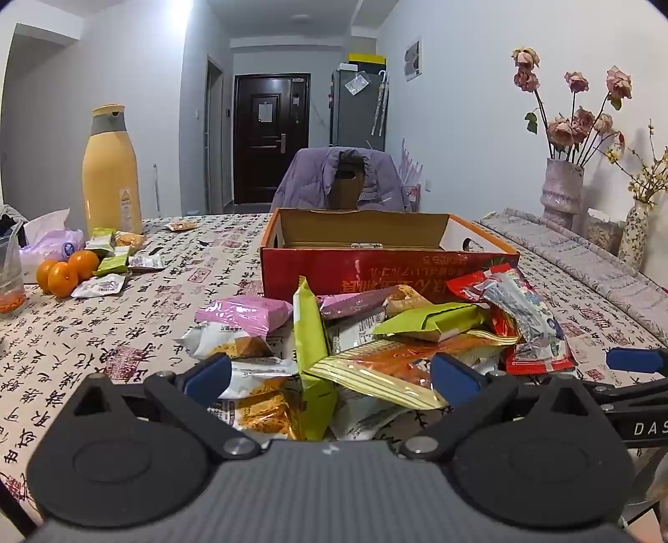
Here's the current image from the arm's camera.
Find an orange packet and give the pixel.

(388, 368)

Next: pixel (238, 268) or pixel (466, 197), which is closer to the camera?

pixel (238, 268)

How far away does pixel (474, 214) sit from the point where this was shot, in mm?

approximately 1464 mm

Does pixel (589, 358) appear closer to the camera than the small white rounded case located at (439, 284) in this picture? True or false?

not in frame

